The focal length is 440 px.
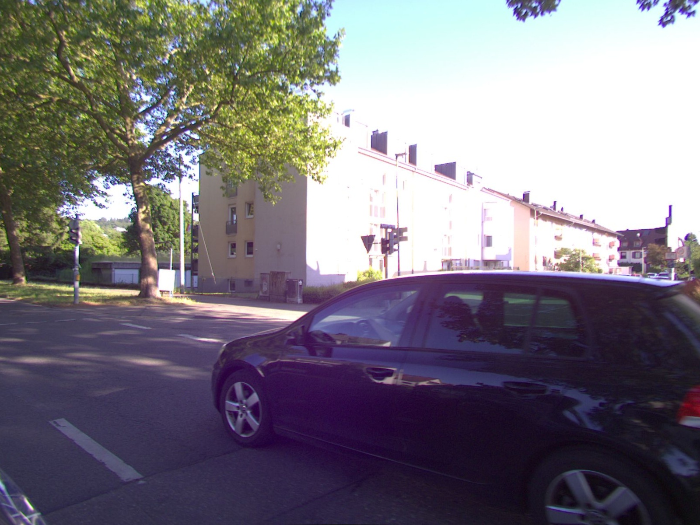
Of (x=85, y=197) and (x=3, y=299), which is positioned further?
(x=85, y=197)

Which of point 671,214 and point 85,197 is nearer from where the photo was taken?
point 671,214

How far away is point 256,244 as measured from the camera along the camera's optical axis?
28.3 m

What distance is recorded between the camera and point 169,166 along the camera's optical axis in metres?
23.8

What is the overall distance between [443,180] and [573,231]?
152ft

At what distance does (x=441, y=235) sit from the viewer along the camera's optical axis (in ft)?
135

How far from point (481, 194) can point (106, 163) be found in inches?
1506

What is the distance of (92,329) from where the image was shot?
9.91 m

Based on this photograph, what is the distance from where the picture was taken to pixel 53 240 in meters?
56.6

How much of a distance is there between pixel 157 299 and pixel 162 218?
184 feet

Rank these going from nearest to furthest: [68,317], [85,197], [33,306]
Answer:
1. [68,317]
2. [33,306]
3. [85,197]

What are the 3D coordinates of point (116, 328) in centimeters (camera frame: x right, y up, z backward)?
(-541, -149, -1002)

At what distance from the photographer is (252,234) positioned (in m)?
30.4

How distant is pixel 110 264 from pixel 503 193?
52530 millimetres

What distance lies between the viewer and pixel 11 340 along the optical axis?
26.9ft

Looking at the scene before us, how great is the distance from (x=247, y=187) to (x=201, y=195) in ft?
18.9

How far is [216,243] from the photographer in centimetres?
3330

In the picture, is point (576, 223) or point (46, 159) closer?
point (46, 159)

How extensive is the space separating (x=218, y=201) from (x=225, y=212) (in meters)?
1.36

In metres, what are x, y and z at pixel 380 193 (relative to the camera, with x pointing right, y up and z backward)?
(2.43, 5.27, -34.31)

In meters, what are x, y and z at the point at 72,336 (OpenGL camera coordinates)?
(-5.62, -1.45, -8.76)

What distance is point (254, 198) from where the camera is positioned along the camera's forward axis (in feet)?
99.8

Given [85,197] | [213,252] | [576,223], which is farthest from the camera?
[576,223]
